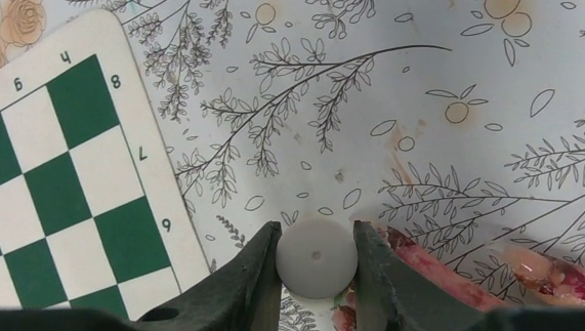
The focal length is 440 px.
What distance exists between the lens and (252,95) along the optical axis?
0.196 meters

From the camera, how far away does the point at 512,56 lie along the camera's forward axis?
15.6cm

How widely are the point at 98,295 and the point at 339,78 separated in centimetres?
17.1

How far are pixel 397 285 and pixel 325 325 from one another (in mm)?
114

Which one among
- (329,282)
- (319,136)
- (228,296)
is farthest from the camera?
(319,136)

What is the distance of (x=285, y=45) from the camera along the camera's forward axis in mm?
189

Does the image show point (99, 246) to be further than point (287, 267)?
Yes

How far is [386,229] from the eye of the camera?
175 mm

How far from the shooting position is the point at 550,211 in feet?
0.510

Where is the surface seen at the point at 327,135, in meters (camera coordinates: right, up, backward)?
(0.015, 0.012, -0.185)

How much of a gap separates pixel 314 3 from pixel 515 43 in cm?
8.0

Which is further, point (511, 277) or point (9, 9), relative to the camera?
point (9, 9)

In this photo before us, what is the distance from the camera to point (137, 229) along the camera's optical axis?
22.5cm

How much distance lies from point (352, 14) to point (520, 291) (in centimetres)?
12.6

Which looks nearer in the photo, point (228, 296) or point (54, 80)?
point (228, 296)

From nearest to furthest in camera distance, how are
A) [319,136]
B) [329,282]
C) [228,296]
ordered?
1. [228,296]
2. [329,282]
3. [319,136]

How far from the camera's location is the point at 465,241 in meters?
0.168

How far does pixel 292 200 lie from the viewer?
0.635ft

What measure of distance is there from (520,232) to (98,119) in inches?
7.89

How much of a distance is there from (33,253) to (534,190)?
256mm

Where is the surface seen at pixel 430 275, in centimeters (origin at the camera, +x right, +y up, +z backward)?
(5.0, -3.9, -15.5)

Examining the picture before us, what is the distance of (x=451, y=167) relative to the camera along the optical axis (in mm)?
167

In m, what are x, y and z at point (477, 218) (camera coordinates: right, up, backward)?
(0.071, -0.020, -0.165)
